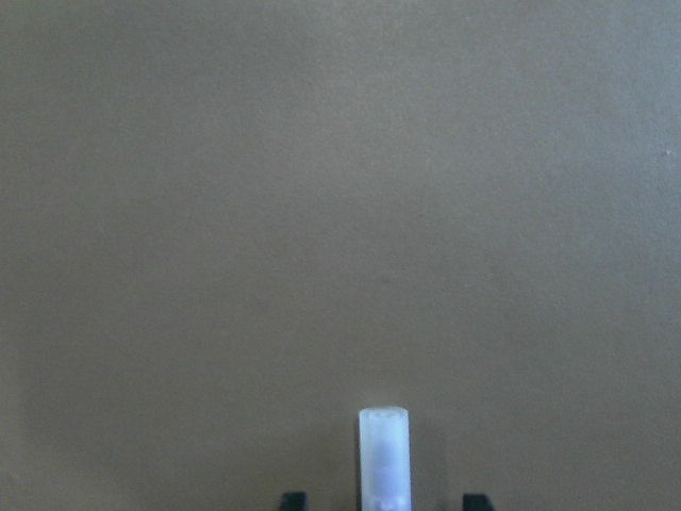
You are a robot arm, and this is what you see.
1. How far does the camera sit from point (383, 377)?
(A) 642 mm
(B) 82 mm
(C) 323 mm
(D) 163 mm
(D)
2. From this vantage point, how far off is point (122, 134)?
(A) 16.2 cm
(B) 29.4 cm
(A)
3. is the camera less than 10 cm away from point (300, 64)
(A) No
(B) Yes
(A)
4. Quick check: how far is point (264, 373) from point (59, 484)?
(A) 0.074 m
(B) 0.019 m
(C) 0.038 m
(A)
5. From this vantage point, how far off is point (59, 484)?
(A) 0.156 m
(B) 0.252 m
(A)
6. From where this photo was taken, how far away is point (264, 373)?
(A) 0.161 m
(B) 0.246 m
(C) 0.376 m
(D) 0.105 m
(A)
